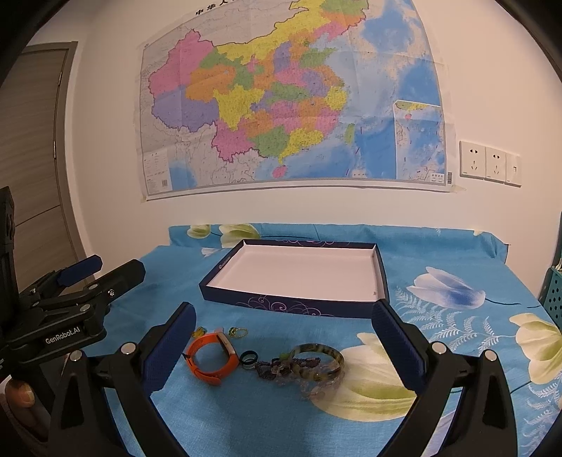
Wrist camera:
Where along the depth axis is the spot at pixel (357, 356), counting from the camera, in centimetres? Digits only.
21.7

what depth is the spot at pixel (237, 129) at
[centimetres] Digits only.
48.2

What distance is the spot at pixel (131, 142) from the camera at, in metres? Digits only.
0.583

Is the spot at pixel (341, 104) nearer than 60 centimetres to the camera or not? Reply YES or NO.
YES.

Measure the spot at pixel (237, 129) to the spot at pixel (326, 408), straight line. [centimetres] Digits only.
57.2

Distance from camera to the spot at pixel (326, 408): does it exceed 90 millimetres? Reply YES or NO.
YES.

